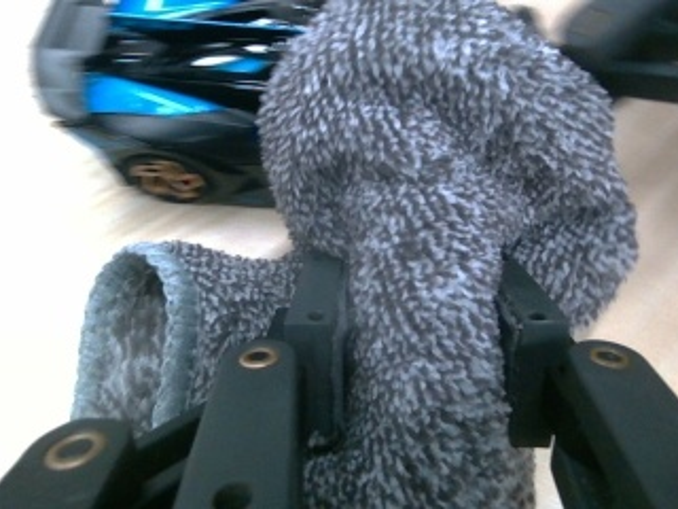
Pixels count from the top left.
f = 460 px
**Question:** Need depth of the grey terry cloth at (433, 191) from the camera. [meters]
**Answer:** 0.07 meters.

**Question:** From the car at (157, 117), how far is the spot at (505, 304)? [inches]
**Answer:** 4 inches.

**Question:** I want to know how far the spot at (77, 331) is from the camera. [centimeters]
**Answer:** 12 centimeters.

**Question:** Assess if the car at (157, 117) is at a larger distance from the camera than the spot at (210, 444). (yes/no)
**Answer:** Yes.

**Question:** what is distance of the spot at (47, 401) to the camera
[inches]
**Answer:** 4 inches.

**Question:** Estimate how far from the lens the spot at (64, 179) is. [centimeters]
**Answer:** 14 centimeters.

